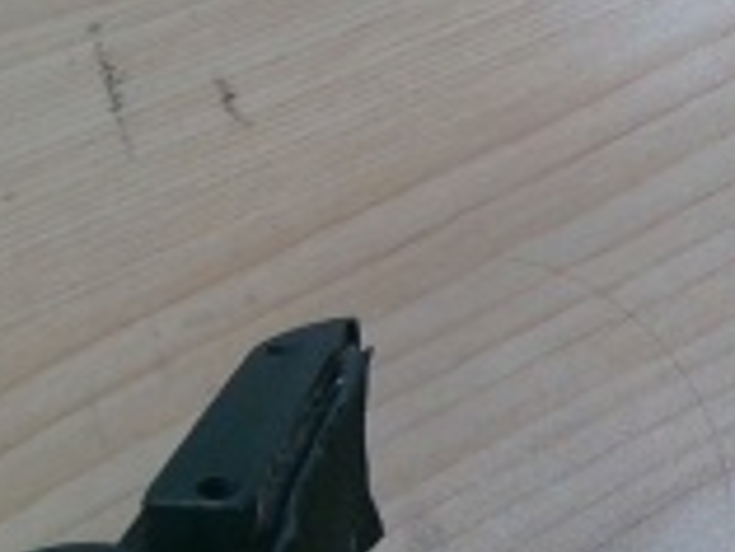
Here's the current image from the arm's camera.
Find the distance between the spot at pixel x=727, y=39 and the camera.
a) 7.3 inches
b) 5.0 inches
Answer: a) 7.3 inches
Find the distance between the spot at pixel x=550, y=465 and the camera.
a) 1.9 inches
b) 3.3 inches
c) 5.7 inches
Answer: c) 5.7 inches
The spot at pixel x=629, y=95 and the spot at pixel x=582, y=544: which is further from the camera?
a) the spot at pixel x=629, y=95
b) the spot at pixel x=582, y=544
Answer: a) the spot at pixel x=629, y=95
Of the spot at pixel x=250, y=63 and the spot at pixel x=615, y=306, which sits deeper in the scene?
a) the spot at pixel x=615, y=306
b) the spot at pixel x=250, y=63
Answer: b) the spot at pixel x=250, y=63
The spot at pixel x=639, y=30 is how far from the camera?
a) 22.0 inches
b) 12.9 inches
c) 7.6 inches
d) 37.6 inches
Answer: c) 7.6 inches
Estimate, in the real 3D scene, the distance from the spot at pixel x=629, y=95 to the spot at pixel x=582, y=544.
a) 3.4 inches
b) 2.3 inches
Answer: a) 3.4 inches
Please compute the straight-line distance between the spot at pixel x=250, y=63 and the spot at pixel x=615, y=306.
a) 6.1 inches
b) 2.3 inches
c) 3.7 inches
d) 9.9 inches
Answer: c) 3.7 inches
